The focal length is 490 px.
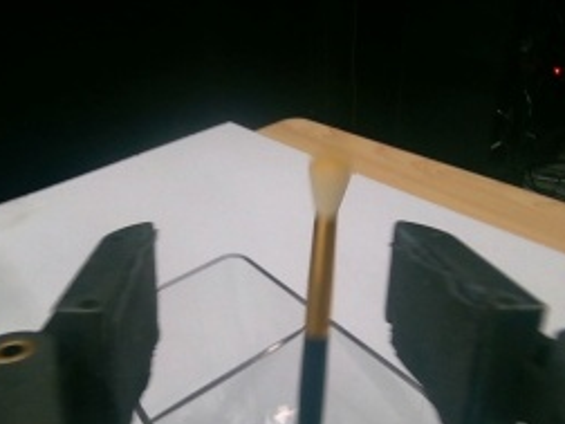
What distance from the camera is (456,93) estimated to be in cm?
154.1

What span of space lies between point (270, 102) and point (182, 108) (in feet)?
0.929

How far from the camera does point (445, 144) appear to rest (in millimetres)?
1628

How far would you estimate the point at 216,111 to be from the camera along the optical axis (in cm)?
130.6

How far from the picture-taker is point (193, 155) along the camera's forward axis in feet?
1.679

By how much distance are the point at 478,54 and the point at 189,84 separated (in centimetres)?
83.2

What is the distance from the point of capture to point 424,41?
1.515 m

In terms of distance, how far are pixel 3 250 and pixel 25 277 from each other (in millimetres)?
52

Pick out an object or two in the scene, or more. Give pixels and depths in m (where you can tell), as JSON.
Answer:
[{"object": "container", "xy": [227, 407]}, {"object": "brush", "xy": [317, 297], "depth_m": 0.106}]

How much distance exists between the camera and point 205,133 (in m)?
0.562

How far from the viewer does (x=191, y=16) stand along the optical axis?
1.175m

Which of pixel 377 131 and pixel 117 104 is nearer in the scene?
pixel 117 104

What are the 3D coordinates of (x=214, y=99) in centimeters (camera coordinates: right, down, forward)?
(-18.3, -29.6, 128.8)

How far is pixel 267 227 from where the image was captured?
387 mm

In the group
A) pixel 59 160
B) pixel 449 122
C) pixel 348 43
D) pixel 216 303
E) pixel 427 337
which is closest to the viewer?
pixel 427 337

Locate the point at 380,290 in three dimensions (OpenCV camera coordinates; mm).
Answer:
(61, 50, 314)

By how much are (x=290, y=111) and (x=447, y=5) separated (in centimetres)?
52.0

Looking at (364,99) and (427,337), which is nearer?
(427,337)
